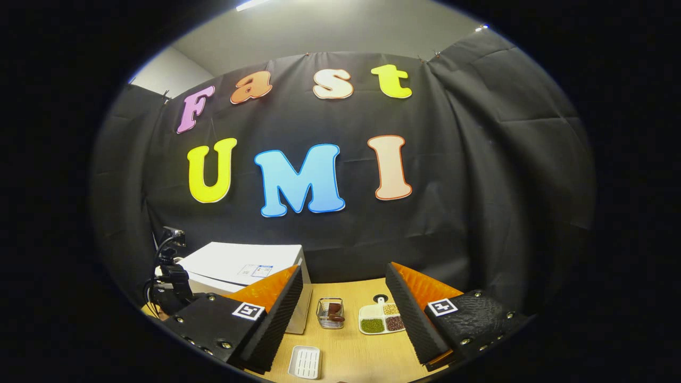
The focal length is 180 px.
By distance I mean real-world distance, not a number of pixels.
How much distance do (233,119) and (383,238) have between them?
884 millimetres

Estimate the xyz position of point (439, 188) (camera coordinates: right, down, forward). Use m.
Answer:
(0.436, -0.034, 0.663)

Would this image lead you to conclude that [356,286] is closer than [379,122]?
Yes

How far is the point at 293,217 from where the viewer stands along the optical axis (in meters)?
0.638

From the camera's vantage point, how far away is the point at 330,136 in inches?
25.15

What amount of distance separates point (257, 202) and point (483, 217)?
3.166ft

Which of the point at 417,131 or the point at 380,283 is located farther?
the point at 417,131

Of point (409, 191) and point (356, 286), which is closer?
point (356, 286)

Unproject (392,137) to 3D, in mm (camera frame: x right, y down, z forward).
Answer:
(215, -276, 655)

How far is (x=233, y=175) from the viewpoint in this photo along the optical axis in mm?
602

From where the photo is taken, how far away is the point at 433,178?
2.187 feet

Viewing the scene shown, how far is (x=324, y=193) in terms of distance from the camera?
0.646 metres

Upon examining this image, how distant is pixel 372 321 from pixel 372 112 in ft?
2.879

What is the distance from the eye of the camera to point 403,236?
66.1cm

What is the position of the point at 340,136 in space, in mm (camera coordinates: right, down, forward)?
(-2, -267, 643)

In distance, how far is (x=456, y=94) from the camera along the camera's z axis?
1.807 feet

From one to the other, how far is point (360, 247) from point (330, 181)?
323 mm

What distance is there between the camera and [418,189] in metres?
0.667

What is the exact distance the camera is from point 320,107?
2.054 ft

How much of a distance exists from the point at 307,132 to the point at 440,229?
2.429ft

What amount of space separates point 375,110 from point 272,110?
1.479 feet
